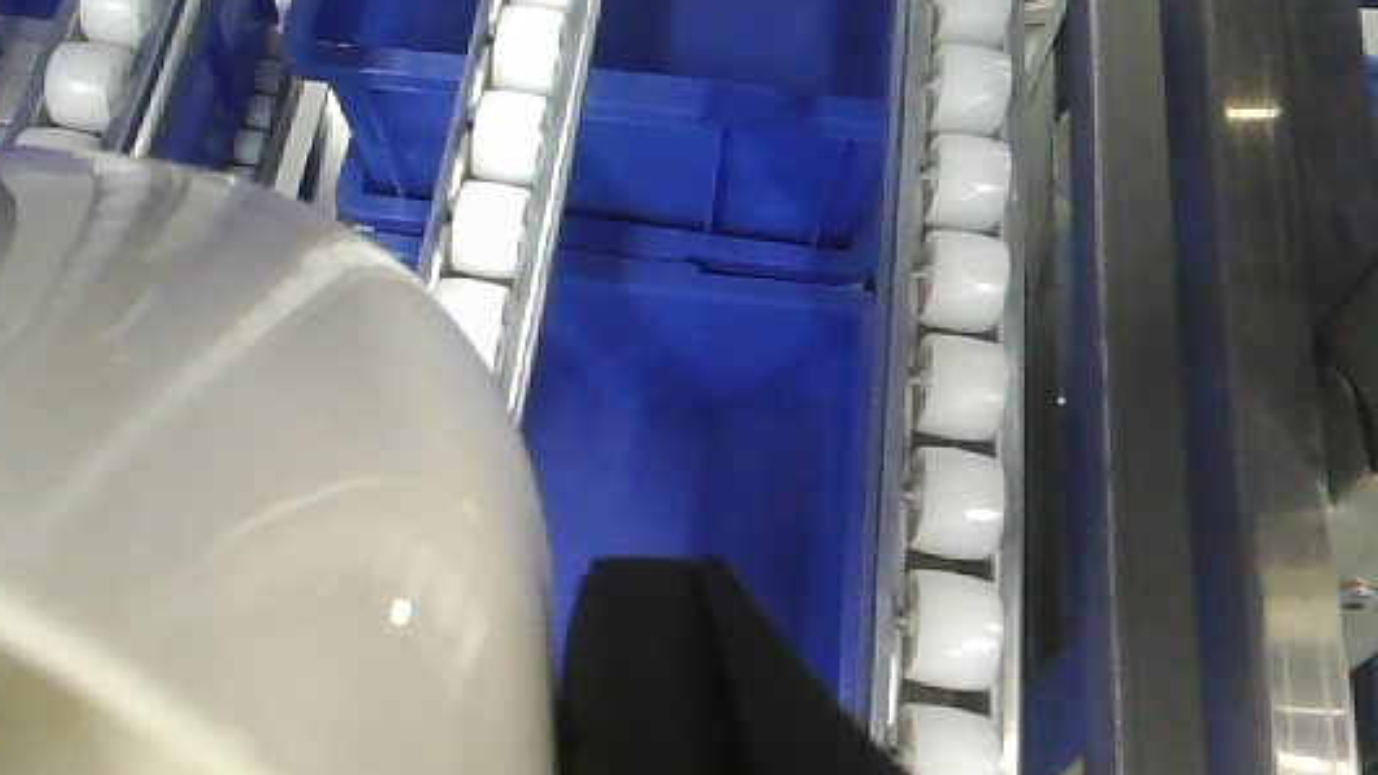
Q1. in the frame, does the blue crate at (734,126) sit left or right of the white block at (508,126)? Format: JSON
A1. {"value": "right"}

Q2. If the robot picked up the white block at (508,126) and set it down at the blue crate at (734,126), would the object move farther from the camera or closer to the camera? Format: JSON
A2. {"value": "farther"}

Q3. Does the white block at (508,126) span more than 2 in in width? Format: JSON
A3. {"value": false}

